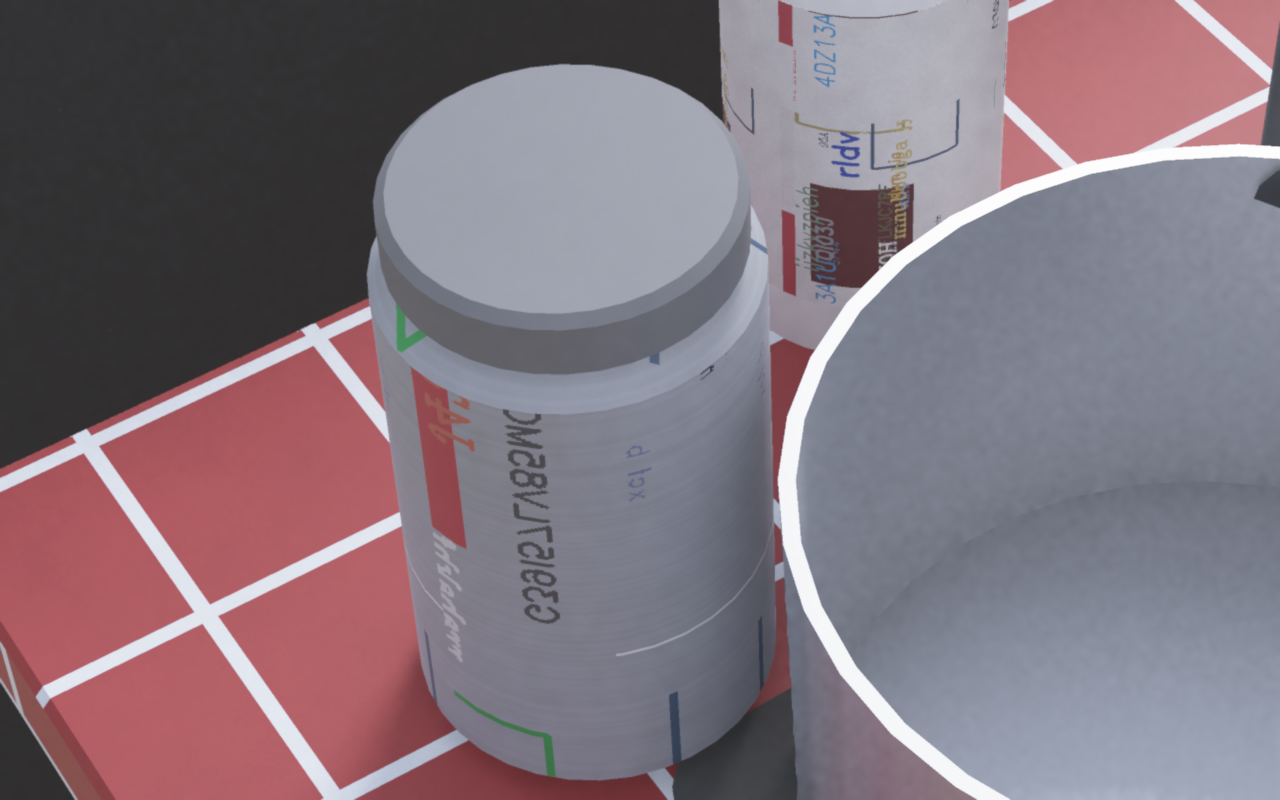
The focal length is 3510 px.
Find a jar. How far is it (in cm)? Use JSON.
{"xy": [579, 416], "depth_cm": 60.2}
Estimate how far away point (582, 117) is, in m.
0.622
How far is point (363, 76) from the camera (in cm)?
94.8
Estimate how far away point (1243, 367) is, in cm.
70.2
